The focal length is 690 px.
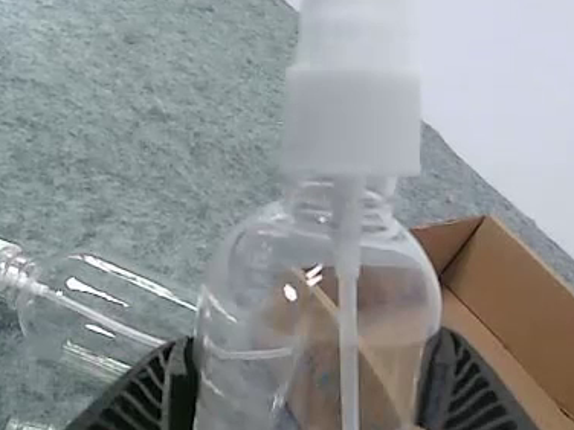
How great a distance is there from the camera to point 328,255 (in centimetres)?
12.5

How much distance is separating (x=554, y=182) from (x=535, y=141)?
0.03 m

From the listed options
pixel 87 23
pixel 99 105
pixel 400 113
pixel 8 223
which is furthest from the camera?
pixel 87 23

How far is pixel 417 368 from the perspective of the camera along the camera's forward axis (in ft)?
0.42

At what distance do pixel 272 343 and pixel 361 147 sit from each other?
0.131 ft

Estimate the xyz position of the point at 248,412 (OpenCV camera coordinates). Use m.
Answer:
(-0.007, 0.037, 0.129)

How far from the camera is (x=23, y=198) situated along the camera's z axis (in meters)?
0.32

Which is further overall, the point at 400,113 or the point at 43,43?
the point at 43,43

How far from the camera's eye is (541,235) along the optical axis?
19.72 inches

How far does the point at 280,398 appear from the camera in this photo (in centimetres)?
12.8

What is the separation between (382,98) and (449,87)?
45.5 centimetres

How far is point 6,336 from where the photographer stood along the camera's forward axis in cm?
25.8

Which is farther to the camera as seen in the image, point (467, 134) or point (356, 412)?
point (467, 134)

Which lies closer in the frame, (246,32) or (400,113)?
(400,113)

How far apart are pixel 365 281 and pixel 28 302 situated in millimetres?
175

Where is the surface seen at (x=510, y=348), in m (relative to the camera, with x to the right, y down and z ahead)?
(0.122, 0.073, 0.368)

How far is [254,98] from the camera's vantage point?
47.8 centimetres

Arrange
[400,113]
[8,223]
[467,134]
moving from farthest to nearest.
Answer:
[467,134], [8,223], [400,113]

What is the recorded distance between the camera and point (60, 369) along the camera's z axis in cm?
25.6

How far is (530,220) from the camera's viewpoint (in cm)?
51.2

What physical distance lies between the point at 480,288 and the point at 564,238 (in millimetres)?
154

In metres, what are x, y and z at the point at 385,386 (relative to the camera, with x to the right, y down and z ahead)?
(0.018, 0.032, 0.127)

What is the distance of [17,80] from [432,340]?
0.32 metres
